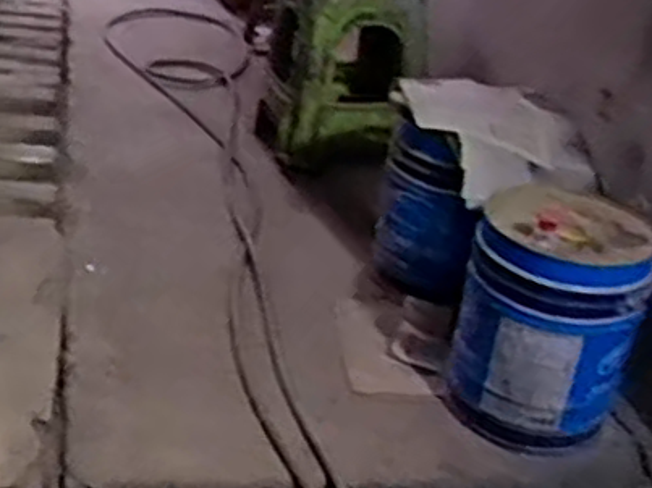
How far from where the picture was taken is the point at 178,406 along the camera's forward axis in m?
1.469

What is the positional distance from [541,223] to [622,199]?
0.833ft

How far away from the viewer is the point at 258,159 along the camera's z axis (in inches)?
97.93

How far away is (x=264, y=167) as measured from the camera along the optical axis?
7.947 ft

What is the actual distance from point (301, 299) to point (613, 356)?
646 mm

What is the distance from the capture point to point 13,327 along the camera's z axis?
64.04 inches

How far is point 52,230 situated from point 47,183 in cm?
24.9

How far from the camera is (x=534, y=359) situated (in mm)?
1429

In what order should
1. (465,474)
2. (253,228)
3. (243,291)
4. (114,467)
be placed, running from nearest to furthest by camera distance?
1. (114,467)
2. (465,474)
3. (243,291)
4. (253,228)

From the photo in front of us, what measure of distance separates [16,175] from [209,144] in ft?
2.051

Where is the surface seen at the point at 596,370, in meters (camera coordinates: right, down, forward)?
(0.416, 0.196, 1.457)

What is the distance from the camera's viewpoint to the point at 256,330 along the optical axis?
1.725 m

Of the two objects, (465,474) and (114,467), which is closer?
(114,467)

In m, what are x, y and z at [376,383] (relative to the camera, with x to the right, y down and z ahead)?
(0.090, 0.251, 1.674)

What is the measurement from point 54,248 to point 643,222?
122.7 cm

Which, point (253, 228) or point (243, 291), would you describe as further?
point (253, 228)

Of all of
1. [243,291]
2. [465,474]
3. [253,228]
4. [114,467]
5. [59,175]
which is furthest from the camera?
[59,175]

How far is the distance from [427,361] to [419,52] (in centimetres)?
120.1

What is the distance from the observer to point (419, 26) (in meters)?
2.544

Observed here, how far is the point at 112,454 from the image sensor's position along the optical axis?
1349mm

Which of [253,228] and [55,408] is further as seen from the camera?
[253,228]

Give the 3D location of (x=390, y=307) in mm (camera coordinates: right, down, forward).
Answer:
(131, 130, 1893)

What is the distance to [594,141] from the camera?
1.866 meters
